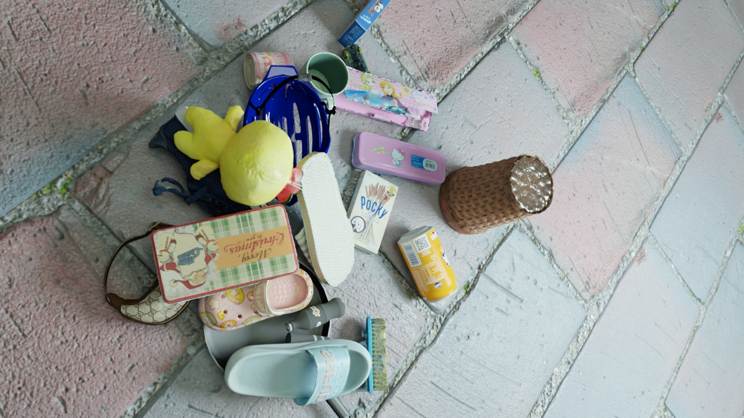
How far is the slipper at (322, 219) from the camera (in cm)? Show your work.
Opposite edges: (302, 158), (340, 283)
Real size across the line of sight ~ 22.7 cm
Apparent size = sqrt((340 - 302)**2 + (283 - 158)**2) = 131 px
Focal length ~ 530 px
Distance from the camera = focal length * real size / apparent size = 530 * 22.7 / 131 = 91.8 cm
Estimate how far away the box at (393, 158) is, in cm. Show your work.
Opposite edges: (352, 148), (445, 169)
Real size across the line of sight ~ 19.7 cm
Apparent size = sqrt((445 - 352)**2 + (169 - 148)**2) = 95 px
Distance from the camera = focal length * real size / apparent size = 530 * 19.7 / 95 = 109.9 cm
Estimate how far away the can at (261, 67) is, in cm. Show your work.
Opposite edges: (244, 81), (289, 54)
Real size across the line of sight ~ 9.5 cm
Apparent size = sqrt((289 - 244)**2 + (81 - 54)**2) = 52 px
Distance from the camera = focal length * real size / apparent size = 530 * 9.5 / 52 = 96.8 cm
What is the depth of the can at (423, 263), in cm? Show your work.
Opposite edges: (413, 229), (444, 298)
Real size across the line of sight ~ 15.3 cm
Apparent size = sqrt((444 - 413)**2 + (298 - 229)**2) = 76 px
Distance from the camera = focal length * real size / apparent size = 530 * 15.3 / 76 = 106.7 cm
